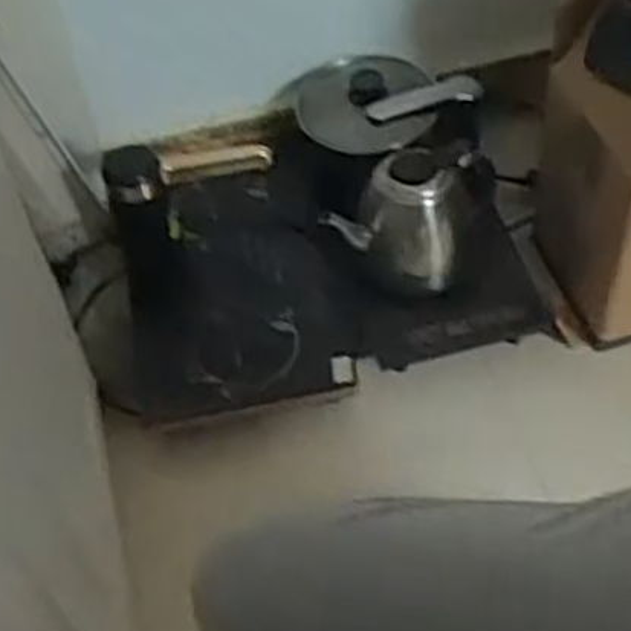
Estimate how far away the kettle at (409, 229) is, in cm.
120.0
